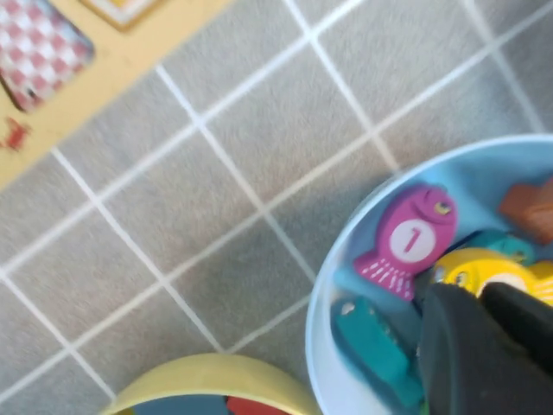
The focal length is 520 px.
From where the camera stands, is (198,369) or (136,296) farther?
(136,296)

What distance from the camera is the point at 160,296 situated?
0.203 metres

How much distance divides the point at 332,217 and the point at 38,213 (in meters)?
0.110

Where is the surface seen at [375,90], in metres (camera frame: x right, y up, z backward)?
(0.034, 0.043, -0.184)

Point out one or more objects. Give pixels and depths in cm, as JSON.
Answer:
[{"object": "pink fish", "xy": [406, 242], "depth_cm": 18.1}]

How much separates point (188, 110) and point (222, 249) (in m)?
0.053

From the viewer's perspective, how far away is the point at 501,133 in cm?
18.7

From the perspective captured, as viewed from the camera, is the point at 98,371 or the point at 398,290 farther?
the point at 98,371

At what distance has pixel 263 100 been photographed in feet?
0.606

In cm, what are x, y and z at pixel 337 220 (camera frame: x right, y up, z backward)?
(2.2, -0.3, -19.5)

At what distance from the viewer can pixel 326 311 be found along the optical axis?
0.186 m

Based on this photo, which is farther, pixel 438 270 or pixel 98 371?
pixel 98 371

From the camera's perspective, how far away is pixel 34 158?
19.1 centimetres

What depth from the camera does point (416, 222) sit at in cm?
17.9

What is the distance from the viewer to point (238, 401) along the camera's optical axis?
184 mm

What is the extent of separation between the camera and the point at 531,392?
0.070 metres

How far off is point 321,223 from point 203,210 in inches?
1.74

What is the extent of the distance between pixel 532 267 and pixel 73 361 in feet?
0.578
